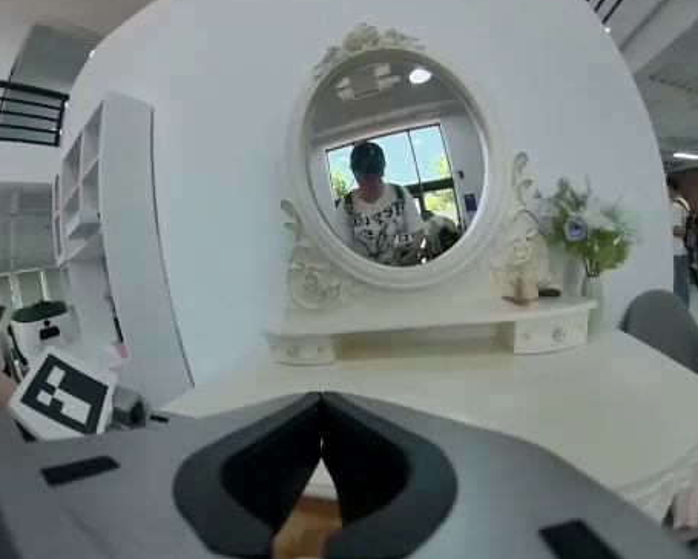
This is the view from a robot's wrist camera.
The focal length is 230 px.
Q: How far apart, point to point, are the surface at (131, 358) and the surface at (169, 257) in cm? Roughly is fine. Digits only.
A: 44
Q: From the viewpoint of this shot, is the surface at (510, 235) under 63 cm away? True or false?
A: True.
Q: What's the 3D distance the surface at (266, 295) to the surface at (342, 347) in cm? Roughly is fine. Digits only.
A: 30
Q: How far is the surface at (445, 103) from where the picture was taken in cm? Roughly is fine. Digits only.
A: 48
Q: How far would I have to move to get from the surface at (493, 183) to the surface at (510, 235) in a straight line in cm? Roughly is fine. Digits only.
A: 12
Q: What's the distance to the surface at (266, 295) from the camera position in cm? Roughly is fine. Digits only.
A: 69
